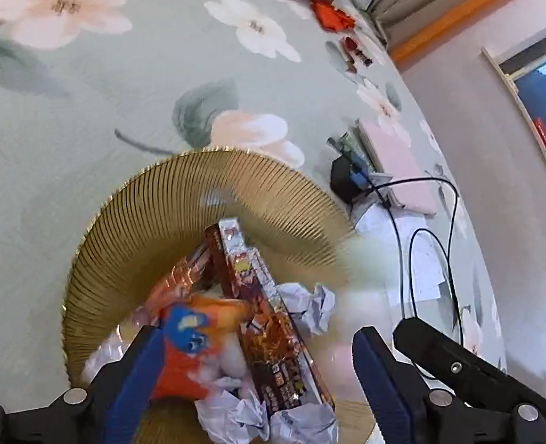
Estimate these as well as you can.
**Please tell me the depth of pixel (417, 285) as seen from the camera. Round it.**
51 centimetres

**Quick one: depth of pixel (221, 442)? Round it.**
18 centimetres

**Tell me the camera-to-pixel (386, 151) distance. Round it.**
59 centimetres

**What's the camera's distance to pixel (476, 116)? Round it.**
143 centimetres

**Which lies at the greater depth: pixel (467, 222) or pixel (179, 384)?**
pixel (467, 222)

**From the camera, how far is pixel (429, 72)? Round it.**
159 centimetres

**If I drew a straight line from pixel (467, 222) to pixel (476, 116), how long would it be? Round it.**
88 centimetres

